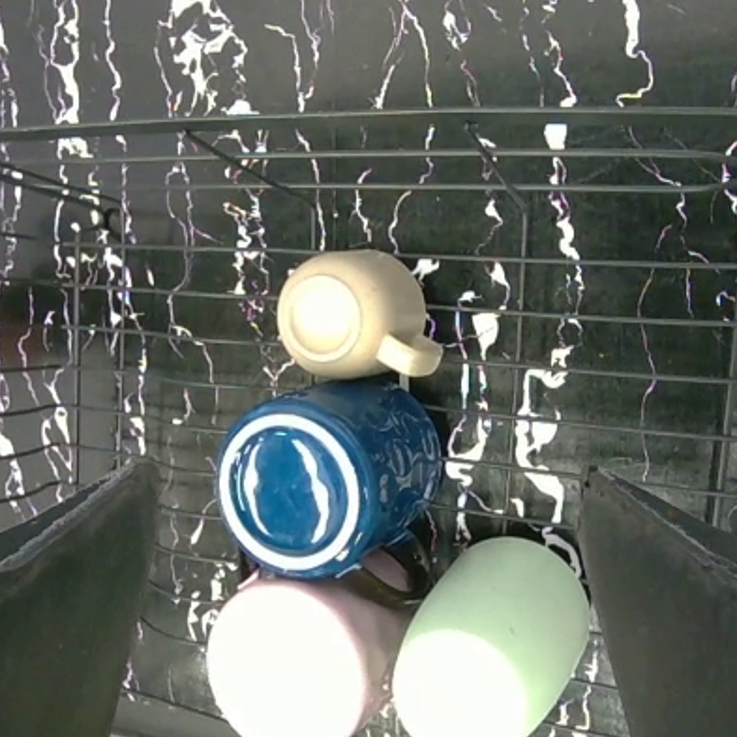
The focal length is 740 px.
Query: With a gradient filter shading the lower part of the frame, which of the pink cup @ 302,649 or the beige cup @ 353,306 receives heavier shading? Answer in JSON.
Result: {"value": "the pink cup"}
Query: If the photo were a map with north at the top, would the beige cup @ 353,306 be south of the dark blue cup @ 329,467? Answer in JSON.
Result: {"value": "no"}
